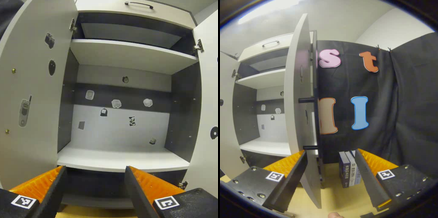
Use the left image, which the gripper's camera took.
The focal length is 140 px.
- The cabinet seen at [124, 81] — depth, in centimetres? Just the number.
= 62.5
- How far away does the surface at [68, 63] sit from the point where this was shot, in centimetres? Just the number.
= 43.4
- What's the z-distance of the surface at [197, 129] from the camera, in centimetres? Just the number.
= 38.0
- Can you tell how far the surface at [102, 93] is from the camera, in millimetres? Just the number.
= 624
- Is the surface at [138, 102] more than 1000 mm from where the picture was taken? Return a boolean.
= False
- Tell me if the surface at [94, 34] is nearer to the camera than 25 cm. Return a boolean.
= False
